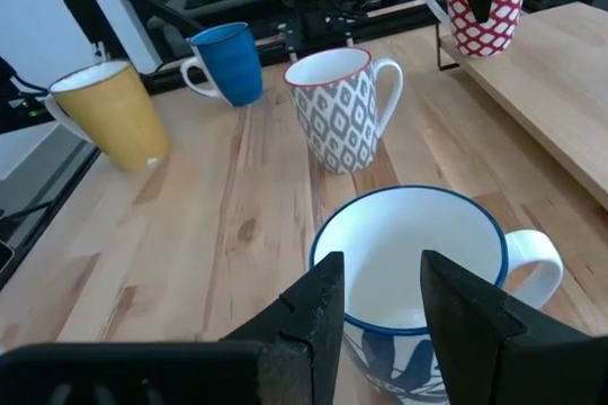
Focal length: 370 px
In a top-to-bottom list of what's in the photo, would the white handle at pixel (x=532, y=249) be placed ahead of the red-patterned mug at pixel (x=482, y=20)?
no

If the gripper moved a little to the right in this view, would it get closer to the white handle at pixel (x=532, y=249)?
yes

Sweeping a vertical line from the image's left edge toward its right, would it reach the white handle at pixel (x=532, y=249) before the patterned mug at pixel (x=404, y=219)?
no

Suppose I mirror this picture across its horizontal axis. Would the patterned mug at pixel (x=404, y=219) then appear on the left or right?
right

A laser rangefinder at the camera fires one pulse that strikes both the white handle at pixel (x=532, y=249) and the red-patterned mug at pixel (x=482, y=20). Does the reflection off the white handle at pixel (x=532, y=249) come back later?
no

